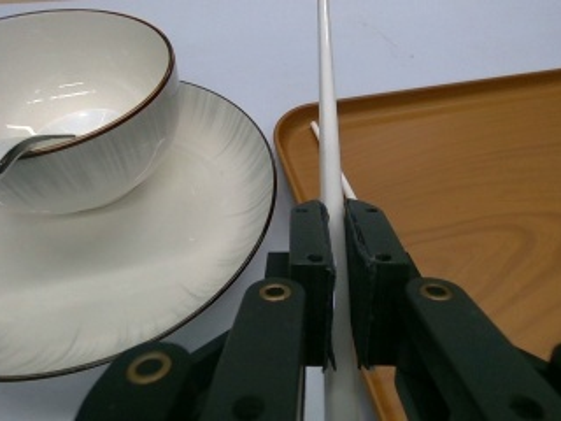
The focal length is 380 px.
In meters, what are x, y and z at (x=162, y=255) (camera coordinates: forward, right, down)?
(0.186, -0.057, 0.022)

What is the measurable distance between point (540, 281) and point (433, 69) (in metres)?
0.20

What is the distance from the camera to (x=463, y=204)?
0.21 metres

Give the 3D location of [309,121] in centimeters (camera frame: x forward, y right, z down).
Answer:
(25.3, 1.9, -5.9)

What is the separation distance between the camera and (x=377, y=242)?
8.3cm

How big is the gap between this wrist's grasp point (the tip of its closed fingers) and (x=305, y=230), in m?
0.03

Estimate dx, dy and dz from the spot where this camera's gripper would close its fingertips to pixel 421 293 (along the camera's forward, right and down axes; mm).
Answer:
(-44, 12, 8)

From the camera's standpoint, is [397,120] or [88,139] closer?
[88,139]

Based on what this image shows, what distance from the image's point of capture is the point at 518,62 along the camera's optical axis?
1.046 feet

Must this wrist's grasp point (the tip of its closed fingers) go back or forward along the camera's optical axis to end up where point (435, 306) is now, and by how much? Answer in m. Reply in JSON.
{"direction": "back", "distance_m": 0.047}

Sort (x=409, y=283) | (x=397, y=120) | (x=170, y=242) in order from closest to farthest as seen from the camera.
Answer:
(x=409, y=283) < (x=170, y=242) < (x=397, y=120)

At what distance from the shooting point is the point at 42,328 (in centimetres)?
16.1

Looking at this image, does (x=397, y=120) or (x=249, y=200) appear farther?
(x=397, y=120)

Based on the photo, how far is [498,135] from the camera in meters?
0.25

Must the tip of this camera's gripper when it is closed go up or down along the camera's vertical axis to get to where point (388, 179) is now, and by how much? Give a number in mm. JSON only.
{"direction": "up", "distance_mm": 26}

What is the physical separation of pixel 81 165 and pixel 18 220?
8.1 cm

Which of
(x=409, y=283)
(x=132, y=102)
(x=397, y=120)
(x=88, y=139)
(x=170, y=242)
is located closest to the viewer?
(x=409, y=283)

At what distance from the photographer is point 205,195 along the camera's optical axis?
209 millimetres

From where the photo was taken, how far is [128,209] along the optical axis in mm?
200

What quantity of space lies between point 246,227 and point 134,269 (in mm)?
56

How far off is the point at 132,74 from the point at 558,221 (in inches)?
9.83

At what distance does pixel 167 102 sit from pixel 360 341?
0.13 metres

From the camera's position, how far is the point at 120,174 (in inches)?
6.37

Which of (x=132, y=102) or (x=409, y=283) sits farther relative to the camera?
(x=132, y=102)

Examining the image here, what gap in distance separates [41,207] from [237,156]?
0.10m

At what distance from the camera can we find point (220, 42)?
0.32m

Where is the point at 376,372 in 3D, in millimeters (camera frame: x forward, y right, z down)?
(154, 39, 67)
